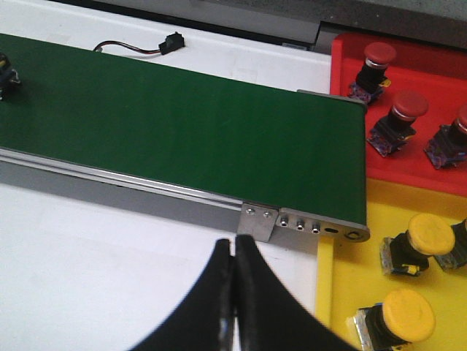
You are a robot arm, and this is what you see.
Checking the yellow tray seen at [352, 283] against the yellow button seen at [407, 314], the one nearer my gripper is the yellow button.
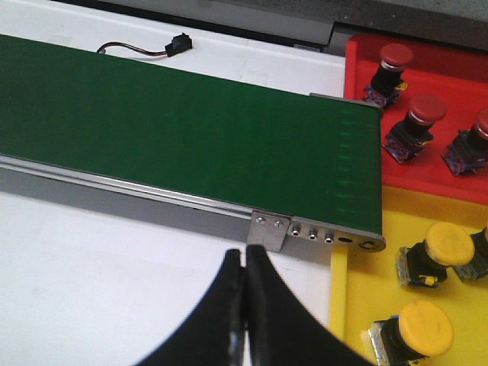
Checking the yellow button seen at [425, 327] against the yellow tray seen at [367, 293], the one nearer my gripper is the yellow button.
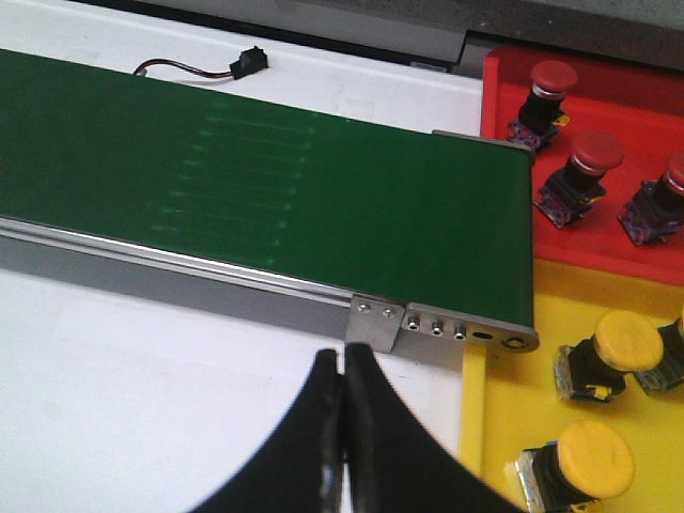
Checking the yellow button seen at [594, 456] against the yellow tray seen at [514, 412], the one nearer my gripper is the yellow button.
